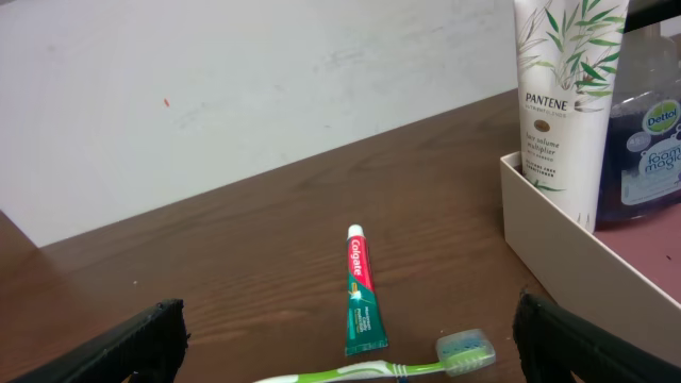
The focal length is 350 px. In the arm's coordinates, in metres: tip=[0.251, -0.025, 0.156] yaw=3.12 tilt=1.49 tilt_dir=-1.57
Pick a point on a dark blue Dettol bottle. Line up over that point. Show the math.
Dark blue Dettol bottle: pixel (644, 138)
Spot straight below the gripper: below the image
Offset right in the image ≈ 0.199 m
Offset up in the image ≈ 0.159 m
Image right, in the arm's axes = (cos(yaw), sin(yaw)) = (cos(3.12), sin(3.12)) = (-1.000, 0.022)
Image up, in the arm's axes = (-sin(yaw), cos(yaw)) = (-0.022, -1.000)
Move = offset right × image right + offset up × image up = 0.199 × (-1.000, 0.022) + 0.159 × (-0.022, -1.000) = (-0.202, -0.155) m
New position = tip + move = (0.251, -0.025) + (-0.202, -0.155) = (0.049, -0.180) m
Length of the move = √((-0.202)² + (-0.155)²) = 0.255 m
Lined up already (within 0.02 m)? 0.255 ≥ 0.02, so no
